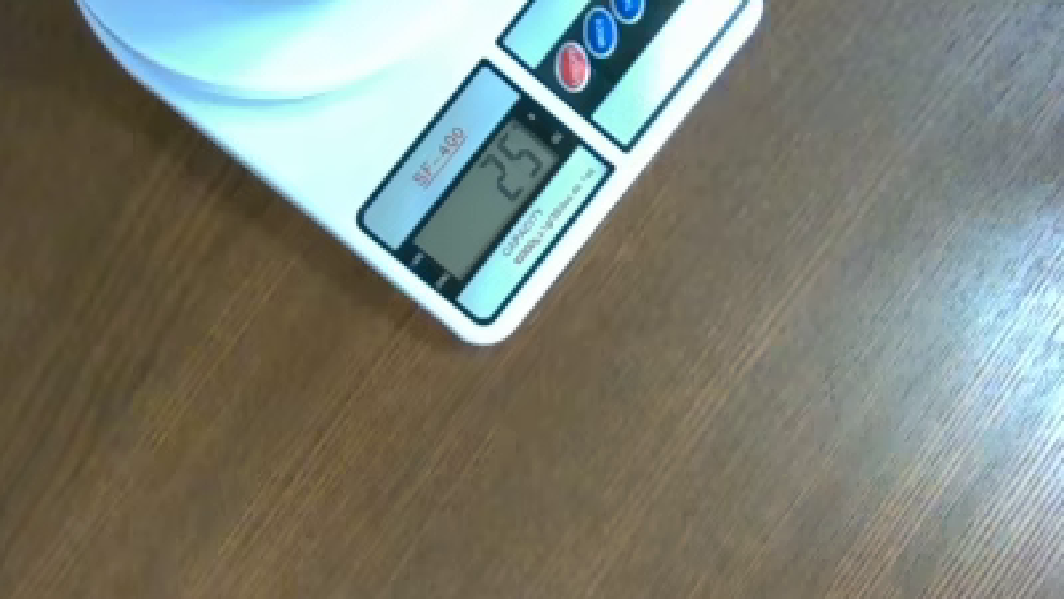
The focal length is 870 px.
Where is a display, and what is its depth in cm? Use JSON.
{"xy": [504, 177], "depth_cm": 27.9}
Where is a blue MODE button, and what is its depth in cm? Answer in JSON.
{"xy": [629, 1], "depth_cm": 28.0}
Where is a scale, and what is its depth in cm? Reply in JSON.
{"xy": [445, 75], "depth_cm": 27.7}
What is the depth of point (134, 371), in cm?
30.0
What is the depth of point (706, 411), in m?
0.292
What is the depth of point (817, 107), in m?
0.295
